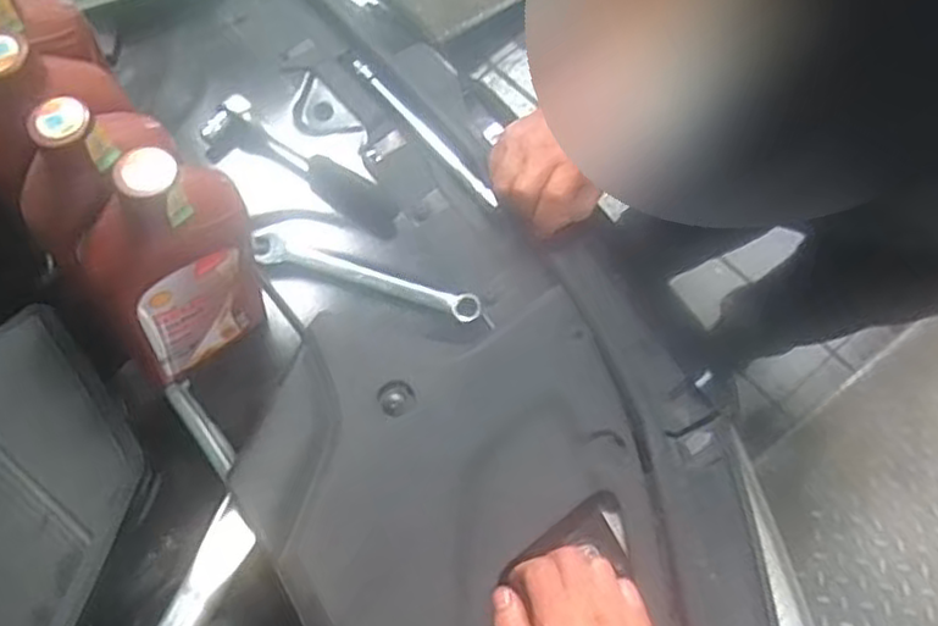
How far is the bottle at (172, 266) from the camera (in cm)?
60.0
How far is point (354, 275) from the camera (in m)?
0.71
